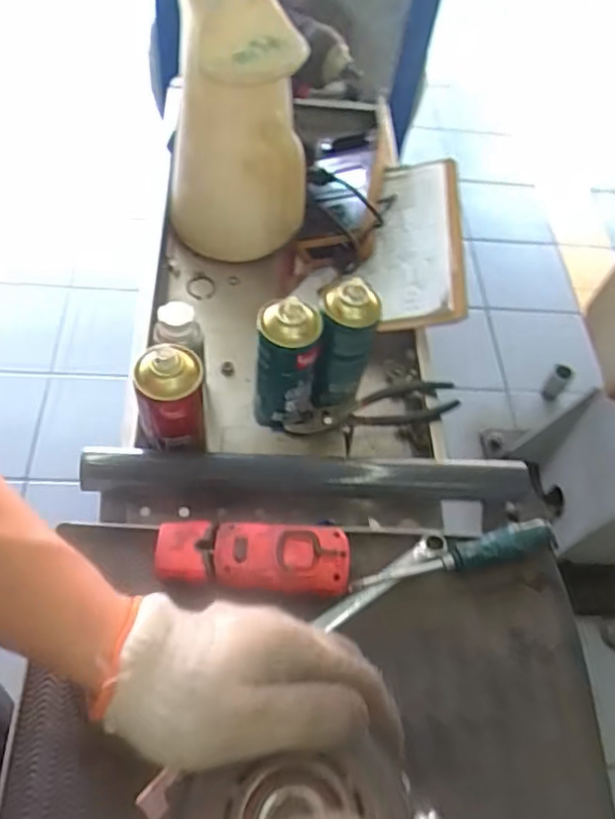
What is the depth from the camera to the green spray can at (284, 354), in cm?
67.8
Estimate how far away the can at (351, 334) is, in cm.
68.9
